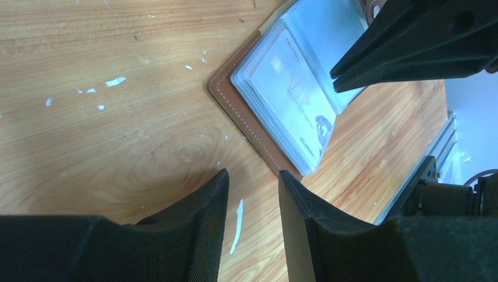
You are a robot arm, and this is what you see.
Measured sideways from the fingers, the position of the small white scrap near column 241, row 205 is 0.7 centimetres left.
In this image, the depth of the small white scrap near column 241, row 205 is roughly 16.2 centimetres.
